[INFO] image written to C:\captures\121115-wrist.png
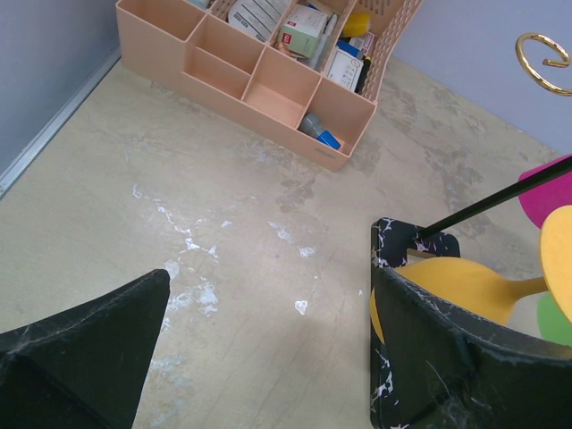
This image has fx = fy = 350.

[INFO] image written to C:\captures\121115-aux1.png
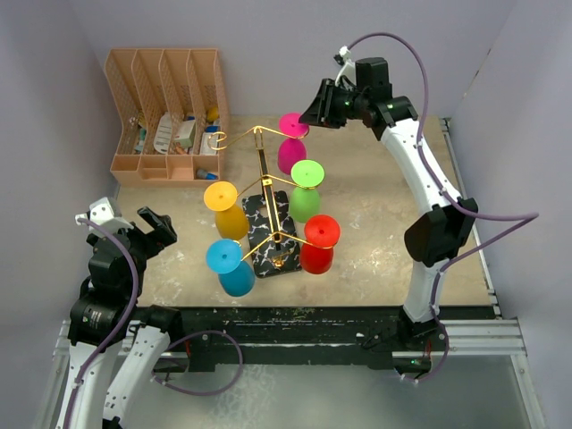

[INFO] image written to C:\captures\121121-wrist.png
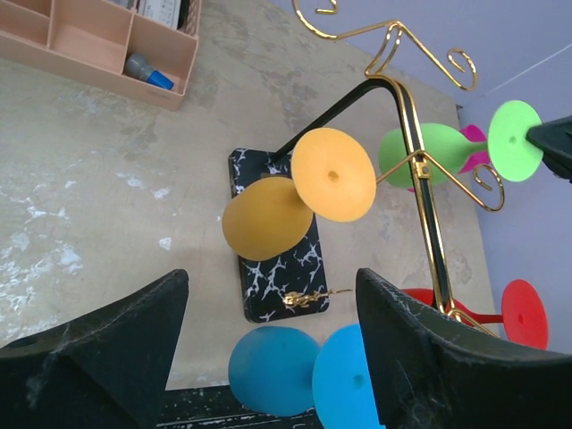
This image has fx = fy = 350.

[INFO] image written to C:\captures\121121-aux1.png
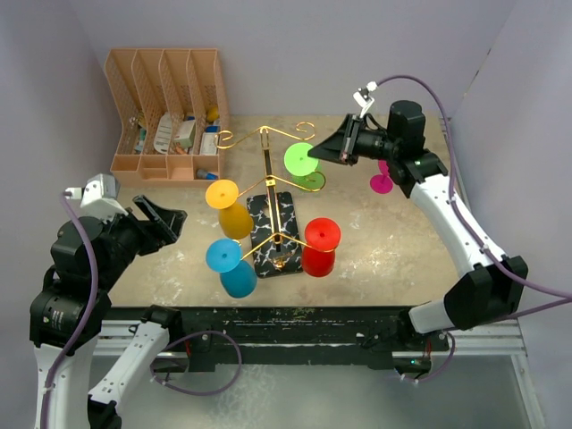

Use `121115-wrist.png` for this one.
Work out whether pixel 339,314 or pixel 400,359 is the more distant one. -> pixel 339,314
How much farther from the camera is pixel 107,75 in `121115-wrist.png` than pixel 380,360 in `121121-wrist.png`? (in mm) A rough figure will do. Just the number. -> 333
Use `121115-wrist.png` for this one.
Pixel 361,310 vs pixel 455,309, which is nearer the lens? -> pixel 455,309
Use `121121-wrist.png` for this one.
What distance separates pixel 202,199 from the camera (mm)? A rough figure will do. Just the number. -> 506
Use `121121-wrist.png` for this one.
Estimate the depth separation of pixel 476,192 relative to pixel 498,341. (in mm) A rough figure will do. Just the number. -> 868
